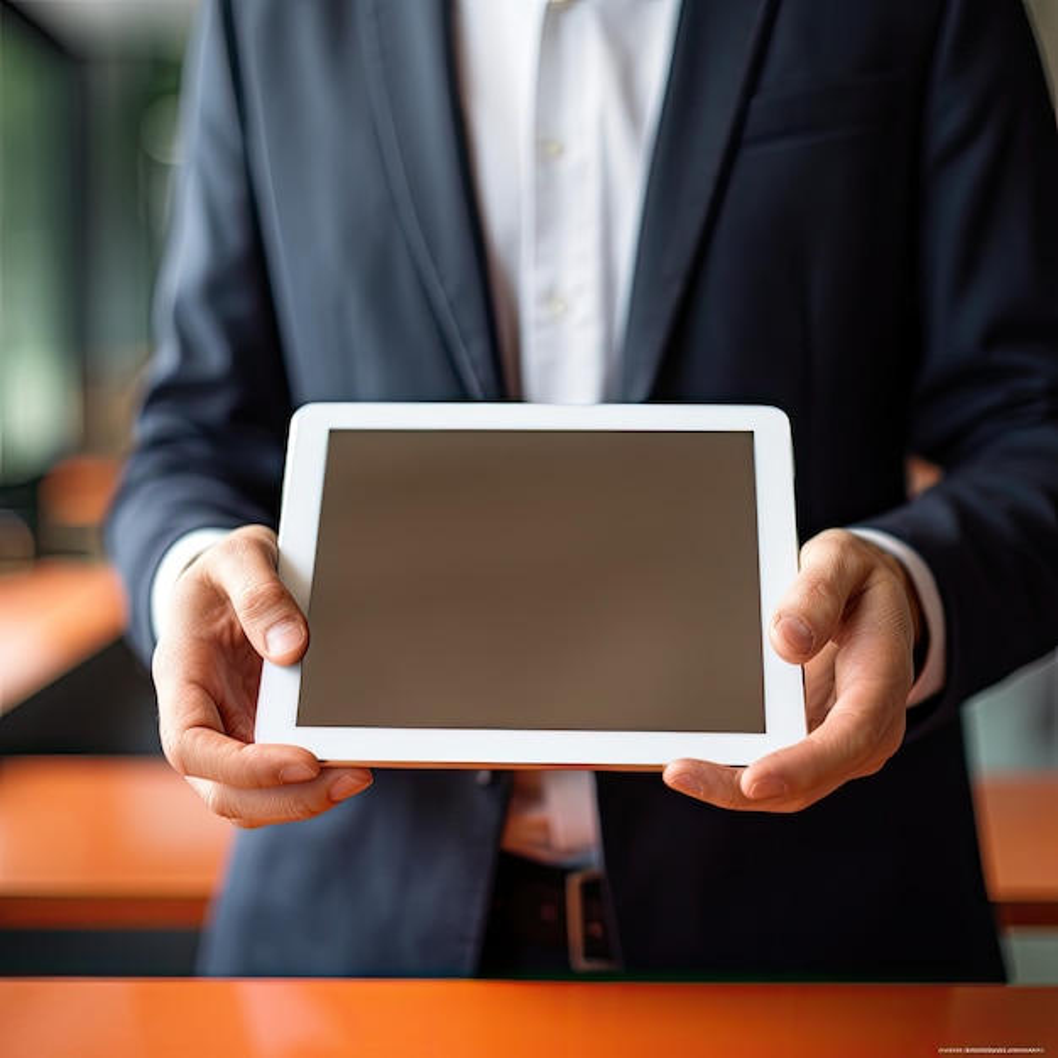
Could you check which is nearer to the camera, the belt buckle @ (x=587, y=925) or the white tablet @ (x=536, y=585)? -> white tablet
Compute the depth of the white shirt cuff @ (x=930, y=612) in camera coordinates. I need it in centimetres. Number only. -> 94.1
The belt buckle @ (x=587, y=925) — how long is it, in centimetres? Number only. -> 5.6
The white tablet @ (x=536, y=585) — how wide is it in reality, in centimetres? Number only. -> 23.4
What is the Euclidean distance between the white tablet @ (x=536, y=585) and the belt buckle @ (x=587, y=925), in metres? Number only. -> 0.245
